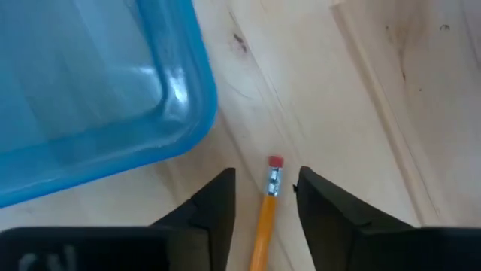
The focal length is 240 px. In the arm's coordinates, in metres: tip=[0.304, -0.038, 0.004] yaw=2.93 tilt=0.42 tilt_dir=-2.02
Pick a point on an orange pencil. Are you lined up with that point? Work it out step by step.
Orange pencil: pixel (276, 160)
Spot straight below the gripper: (257, 173)
Error right in the picture ≈ 0.010 m
Error up in the picture ≈ 0.006 m
Picture right, in the arm's axes = (cos(yaw), sin(yaw)) = (cos(2.93), sin(2.93)) = (-0.978, 0.210)
Picture up, in the arm's axes = (-sin(yaw), cos(yaw)) = (-0.210, -0.978)
Move = error right × picture right + error up × picture up = 0.010 × (-0.978, 0.210) + 0.006 × (-0.210, -0.978) = (-0.011, -0.004) m
New position = tip + move = (0.304, -0.038) + (-0.011, -0.004) = (0.293, -0.042) m
Distance to move = √((-0.011)² + (-0.004)²) = 0.012 m
Lined up (within 0.02 m)? 0.012 < 0.02, so yes
